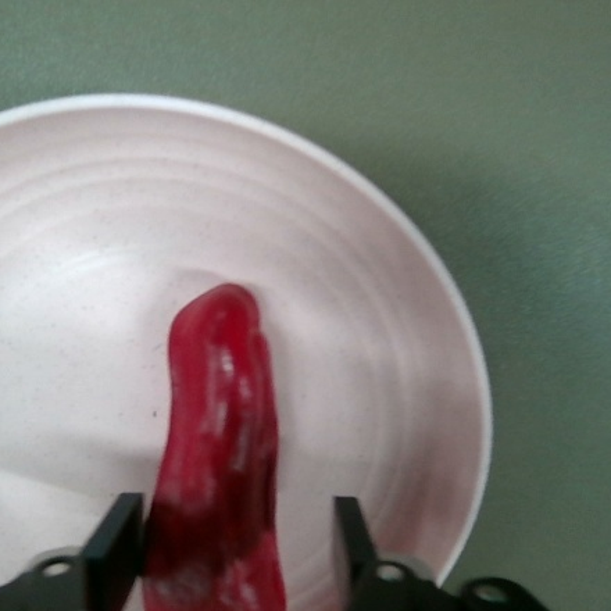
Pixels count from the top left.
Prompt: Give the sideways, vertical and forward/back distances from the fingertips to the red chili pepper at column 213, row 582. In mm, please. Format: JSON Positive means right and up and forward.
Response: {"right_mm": -5, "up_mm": -2, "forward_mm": -20}

